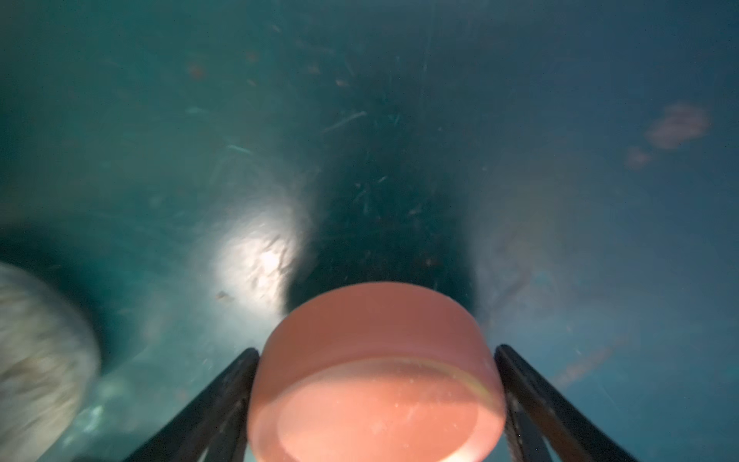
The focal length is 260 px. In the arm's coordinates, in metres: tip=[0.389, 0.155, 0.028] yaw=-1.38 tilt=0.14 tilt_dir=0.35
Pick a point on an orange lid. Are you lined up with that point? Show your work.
Orange lid: at (378, 380)
Spot straight below the gripper: (371, 364)
Gap right in the image: about 0.002 m
Gap up in the image: about 0.016 m (measured parallel to the ground, though from here the point appears below the landing spot)
Image right, in the arm's axes = (cos(yaw), sin(yaw)) = (cos(-1.38), sin(-1.38)) = (0.190, -0.982)
Image up, in the arm's axes = (-sin(yaw), cos(yaw)) = (0.982, 0.190)
Move = gap right * image right + gap up * image up = 0.002 * (0.190, -0.982) + 0.016 * (0.982, 0.190) = (0.016, 0.001) m
New position = tip + move = (0.389, 0.155) + (0.016, 0.001) = (0.405, 0.156) m
Length of the move = sqrt(0.016^2 + 0.001^2) = 0.016 m
Lined up (within 0.02 m)? 0.016 < 0.02, so yes
